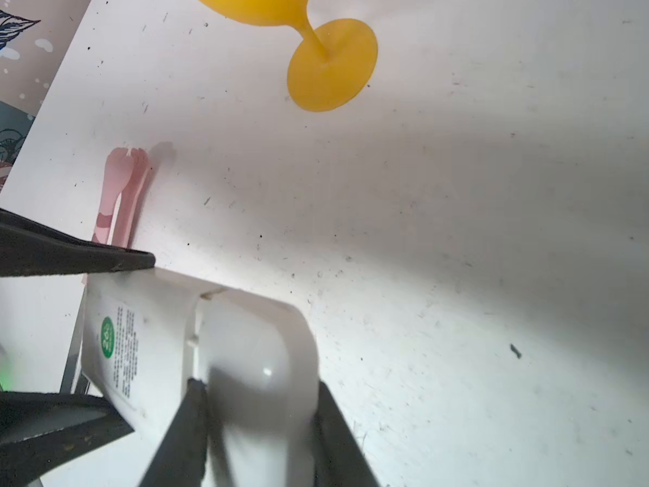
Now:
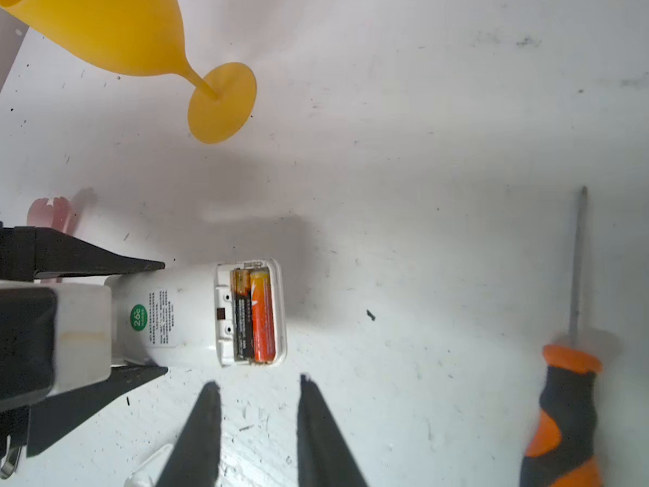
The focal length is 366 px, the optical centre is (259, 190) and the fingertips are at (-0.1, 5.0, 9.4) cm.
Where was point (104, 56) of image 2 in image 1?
out of view
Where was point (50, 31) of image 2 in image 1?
out of view
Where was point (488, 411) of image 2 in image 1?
out of view
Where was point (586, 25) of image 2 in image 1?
out of view
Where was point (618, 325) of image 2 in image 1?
out of view
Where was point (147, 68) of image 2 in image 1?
[263, 16]
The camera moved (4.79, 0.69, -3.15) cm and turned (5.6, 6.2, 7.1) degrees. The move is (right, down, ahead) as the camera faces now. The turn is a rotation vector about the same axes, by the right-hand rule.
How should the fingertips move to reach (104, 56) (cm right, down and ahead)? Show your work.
In image 1: out of view, so can't triangulate
Depth ~ 22.3 cm
Right of the camera ~ -9.4 cm
Down from the camera ~ -7.6 cm
Offset = (right, down, depth) - fingertips = (-9.4, -7.6, 22.3) - (-0.1, 5.0, 9.4) = (-9.3, -12.6, 12.9) cm
Between the fingers? no
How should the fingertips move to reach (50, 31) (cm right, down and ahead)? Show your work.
In image 1: out of view, so can't triangulate
Depth ~ 20.3 cm
Right of the camera ~ -11.6 cm
Down from the camera ~ -8.3 cm
Offset = (right, down, depth) - fingertips = (-11.6, -8.3, 20.3) - (-0.1, 5.0, 9.4) = (-11.5, -13.3, 10.9) cm
Between the fingers? no
